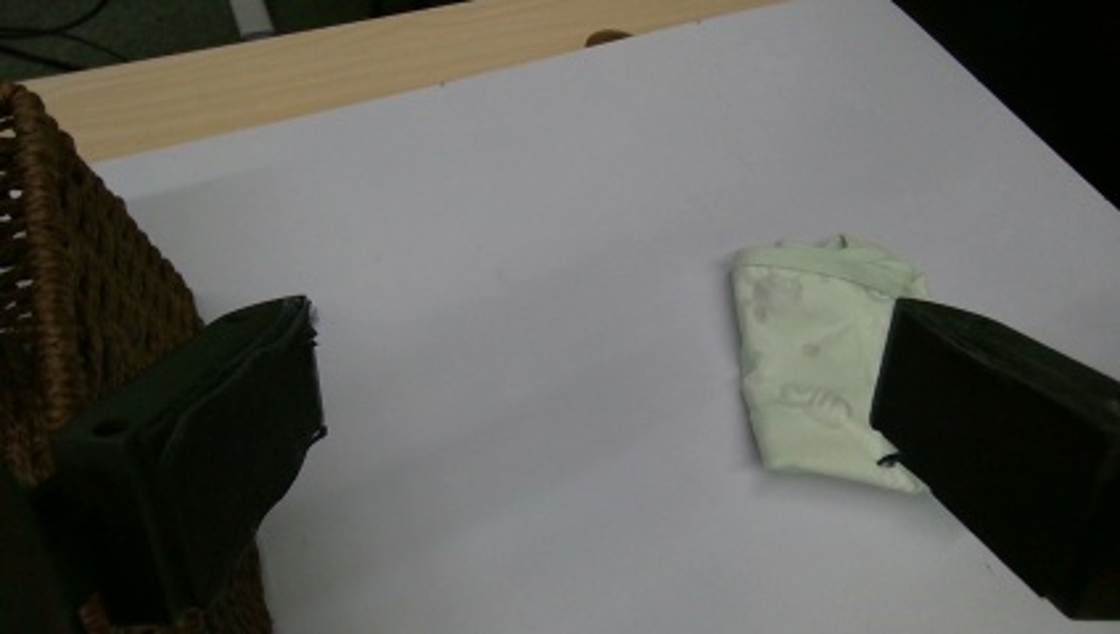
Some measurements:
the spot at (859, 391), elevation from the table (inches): 0.7
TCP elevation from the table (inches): 6.3
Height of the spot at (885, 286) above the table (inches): 1.0
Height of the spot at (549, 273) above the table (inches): 0.0
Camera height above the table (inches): 10.2
